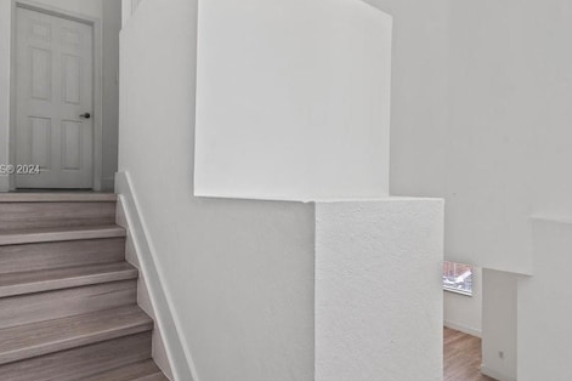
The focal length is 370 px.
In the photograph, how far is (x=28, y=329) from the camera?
138 cm

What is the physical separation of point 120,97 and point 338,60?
136cm

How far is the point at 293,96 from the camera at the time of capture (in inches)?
67.9

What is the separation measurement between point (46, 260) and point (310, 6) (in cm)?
172

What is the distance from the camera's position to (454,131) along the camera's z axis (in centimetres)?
207

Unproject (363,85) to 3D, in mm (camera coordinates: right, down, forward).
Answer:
(454, -620, 2160)

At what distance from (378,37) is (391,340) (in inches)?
75.3

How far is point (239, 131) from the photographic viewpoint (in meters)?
1.47

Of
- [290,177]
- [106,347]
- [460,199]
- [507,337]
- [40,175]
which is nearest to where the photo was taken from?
[106,347]

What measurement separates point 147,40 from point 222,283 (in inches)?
52.7

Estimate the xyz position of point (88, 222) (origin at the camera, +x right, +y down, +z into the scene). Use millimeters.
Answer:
(-1053, 168, 1947)

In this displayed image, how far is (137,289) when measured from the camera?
66.0 inches

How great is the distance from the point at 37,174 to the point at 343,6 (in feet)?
10.7

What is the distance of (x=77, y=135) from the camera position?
3747mm

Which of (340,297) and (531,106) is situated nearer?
(340,297)

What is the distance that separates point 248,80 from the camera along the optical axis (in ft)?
4.93

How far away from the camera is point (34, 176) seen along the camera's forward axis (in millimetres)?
3522

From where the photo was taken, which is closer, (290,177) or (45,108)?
(290,177)

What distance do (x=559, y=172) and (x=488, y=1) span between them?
94 cm

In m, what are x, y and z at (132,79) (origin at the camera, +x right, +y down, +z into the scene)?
(-0.86, -0.63, 2.03)

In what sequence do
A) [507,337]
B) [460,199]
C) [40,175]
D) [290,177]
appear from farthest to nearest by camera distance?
[507,337]
[40,175]
[460,199]
[290,177]

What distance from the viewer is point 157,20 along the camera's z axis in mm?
1675
